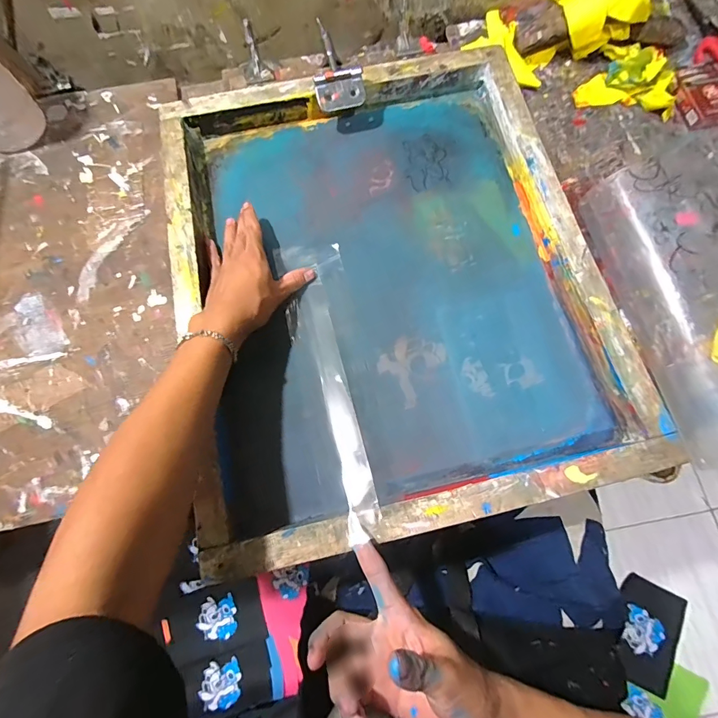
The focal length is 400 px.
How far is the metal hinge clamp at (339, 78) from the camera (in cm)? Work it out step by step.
Endpoints: (318, 17), (334, 114)
Physical span ≈ 12.6 cm
Span in the image = √((334 - 318)² + (114 - 17)²) = 98 px
Distance from the camera = focal length · physical span / span in the image = 400 · 12.6 / 98 = 51.4 cm
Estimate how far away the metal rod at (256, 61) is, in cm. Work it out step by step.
Endpoints: (248, 18), (254, 83)
Physical span ≈ 8.3 cm
Span in the image = √((254 - 248)² + (83 - 18)²) = 65 px
Distance from the camera = focal length · physical span / span in the image = 400 · 8.3 / 65 = 51.1 cm
